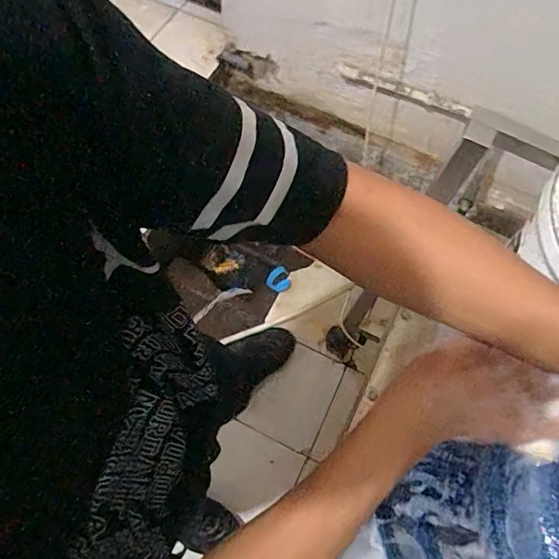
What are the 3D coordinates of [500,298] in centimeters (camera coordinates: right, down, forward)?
(13.6, 1.2, 29.3)

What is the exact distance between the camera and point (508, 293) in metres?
0.290

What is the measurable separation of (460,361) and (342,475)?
114 mm

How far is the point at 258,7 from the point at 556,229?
0.936m

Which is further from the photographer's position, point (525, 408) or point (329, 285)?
point (329, 285)

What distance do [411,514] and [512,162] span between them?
0.511 meters

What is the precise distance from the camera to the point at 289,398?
4.704ft

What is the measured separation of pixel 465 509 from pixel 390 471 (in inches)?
4.59

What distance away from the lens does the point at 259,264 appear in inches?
62.59

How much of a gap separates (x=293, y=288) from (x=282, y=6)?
2.609 feet

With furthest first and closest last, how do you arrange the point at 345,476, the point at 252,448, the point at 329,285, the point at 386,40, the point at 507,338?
the point at 329,285 > the point at 252,448 > the point at 386,40 > the point at 345,476 > the point at 507,338

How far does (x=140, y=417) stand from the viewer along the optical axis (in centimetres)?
43.5

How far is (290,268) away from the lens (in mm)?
1566

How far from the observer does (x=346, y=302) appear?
1.489 metres

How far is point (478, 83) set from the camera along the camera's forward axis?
1.076 m

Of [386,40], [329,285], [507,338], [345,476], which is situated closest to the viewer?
[507,338]

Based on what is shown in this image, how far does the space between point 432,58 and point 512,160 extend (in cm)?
47.5

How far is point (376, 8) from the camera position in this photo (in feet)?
3.334

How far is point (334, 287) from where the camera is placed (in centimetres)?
151.1

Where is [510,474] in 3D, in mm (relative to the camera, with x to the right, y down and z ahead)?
(164, 138, 337)

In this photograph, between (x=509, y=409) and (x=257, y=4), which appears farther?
(x=257, y=4)

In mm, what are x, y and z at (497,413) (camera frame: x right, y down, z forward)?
(147, 91, 322)

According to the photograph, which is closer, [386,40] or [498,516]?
[498,516]
